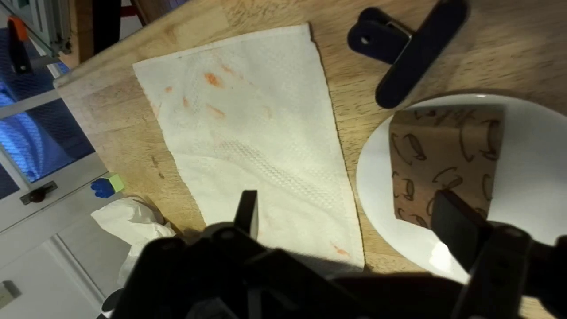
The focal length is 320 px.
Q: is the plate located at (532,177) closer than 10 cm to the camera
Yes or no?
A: No
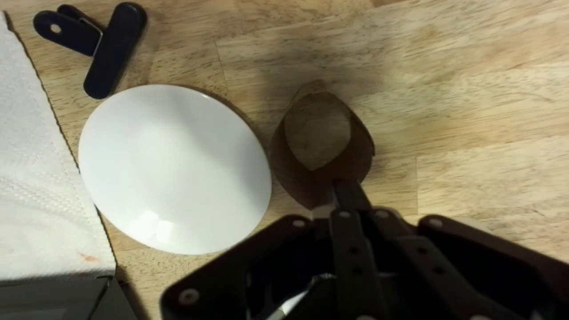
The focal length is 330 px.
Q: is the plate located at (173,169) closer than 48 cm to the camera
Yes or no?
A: Yes
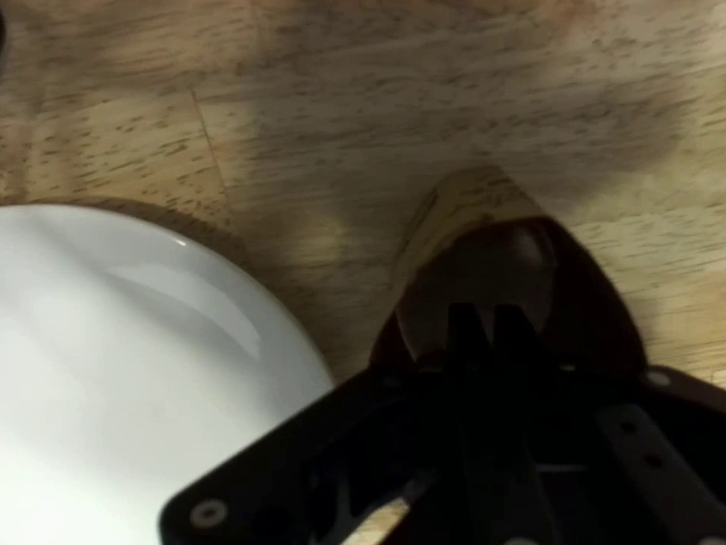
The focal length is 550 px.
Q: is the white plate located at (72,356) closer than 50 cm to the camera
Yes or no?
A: Yes
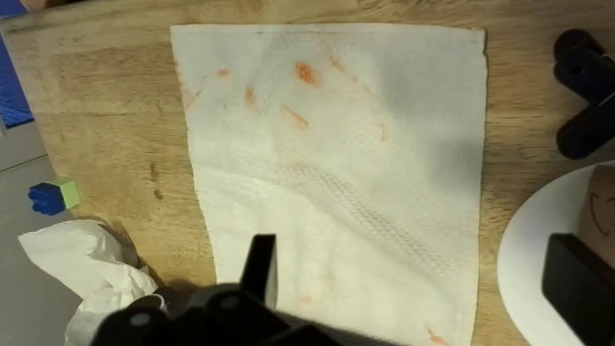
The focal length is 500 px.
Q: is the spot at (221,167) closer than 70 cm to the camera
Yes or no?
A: Yes
